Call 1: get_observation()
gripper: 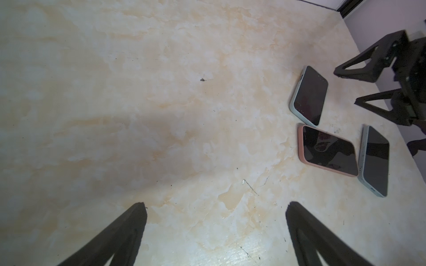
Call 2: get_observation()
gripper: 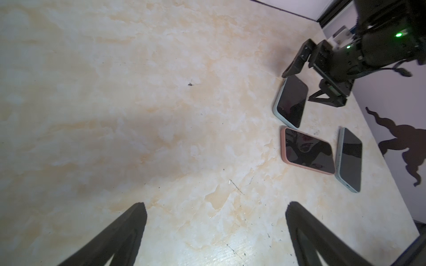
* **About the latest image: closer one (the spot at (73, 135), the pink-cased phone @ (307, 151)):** The spot at (73, 135)
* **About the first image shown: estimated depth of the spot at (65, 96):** 19.9 centimetres
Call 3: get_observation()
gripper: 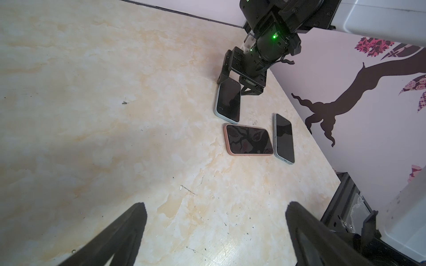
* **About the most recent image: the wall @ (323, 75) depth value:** 56.0 centimetres
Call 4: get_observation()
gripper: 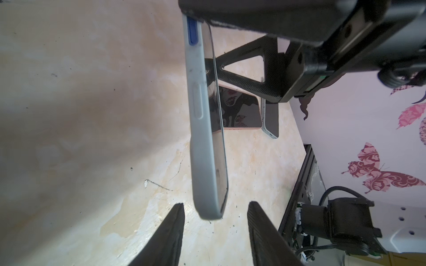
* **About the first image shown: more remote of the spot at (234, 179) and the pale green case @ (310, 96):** The pale green case @ (310, 96)
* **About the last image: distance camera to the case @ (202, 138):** 7.3 centimetres
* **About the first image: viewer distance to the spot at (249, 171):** 24.7 centimetres
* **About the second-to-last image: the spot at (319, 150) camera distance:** 54.7 centimetres
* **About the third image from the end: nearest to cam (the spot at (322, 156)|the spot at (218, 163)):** The spot at (218, 163)
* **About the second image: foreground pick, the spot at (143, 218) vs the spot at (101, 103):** The spot at (143, 218)
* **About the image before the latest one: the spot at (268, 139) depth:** 42.1 centimetres
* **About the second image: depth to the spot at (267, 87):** 36.0 centimetres
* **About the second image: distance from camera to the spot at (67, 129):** 19.3 centimetres
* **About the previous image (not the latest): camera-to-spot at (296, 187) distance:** 40.3 centimetres
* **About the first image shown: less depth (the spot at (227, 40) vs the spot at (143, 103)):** The spot at (143, 103)
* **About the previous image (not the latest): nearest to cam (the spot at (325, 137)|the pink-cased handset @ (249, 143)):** The pink-cased handset @ (249, 143)
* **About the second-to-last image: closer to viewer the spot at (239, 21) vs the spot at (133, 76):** The spot at (133, 76)
